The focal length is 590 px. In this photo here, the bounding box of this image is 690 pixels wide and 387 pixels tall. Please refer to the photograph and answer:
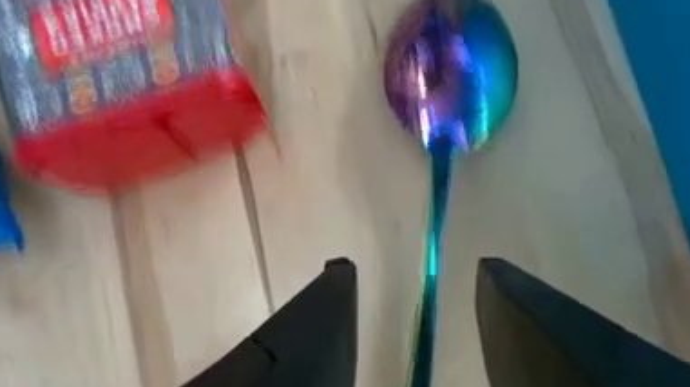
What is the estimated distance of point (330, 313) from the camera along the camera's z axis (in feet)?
0.27

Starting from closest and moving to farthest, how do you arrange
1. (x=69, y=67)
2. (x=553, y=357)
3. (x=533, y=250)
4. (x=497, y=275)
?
(x=553, y=357) → (x=497, y=275) → (x=69, y=67) → (x=533, y=250)

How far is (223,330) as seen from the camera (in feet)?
0.61

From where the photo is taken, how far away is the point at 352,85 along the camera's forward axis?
20.2cm

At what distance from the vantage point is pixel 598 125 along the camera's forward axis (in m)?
0.20

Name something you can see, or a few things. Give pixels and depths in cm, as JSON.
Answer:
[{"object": "red-and-blue snack box", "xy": [107, 24], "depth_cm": 16.2}, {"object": "iridescent spoon", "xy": [444, 60], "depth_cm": 18.1}]

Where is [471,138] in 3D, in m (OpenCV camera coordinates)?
(0.038, -0.017, 0.178)

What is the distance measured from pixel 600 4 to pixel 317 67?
0.335 feet

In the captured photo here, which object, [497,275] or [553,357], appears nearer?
[553,357]

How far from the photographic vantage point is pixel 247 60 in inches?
8.09

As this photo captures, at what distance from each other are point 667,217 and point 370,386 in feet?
0.36

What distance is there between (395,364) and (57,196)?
12.3cm

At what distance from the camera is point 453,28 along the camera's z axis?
18.7cm

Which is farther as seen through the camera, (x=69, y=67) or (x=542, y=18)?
(x=542, y=18)

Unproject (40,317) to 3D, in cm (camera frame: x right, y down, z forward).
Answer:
(-9.5, 3.9, 19.0)

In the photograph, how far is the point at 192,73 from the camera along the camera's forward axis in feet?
0.51

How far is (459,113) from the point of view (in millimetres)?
176
